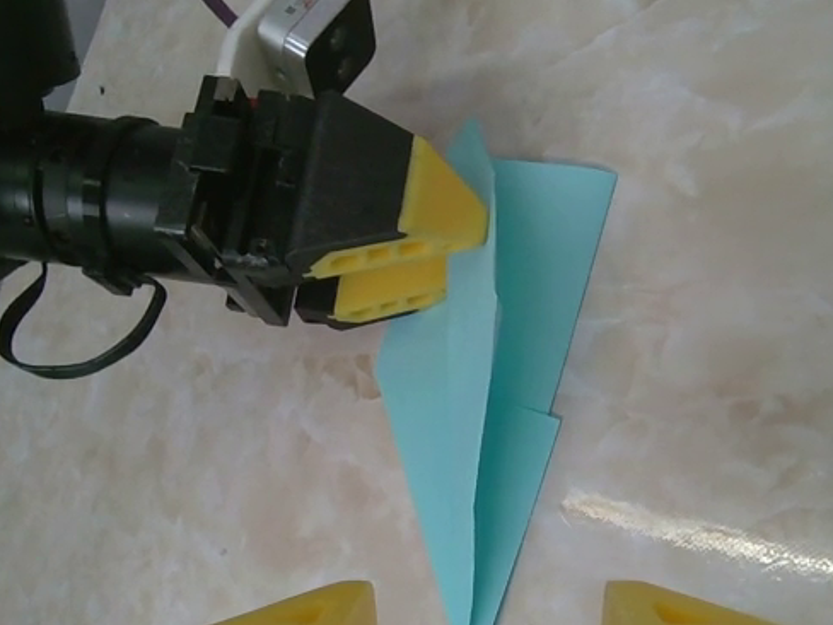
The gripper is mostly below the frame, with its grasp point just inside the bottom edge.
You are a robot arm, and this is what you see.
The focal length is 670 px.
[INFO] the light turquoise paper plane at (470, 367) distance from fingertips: 17 centimetres
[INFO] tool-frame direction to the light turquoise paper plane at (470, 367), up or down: down
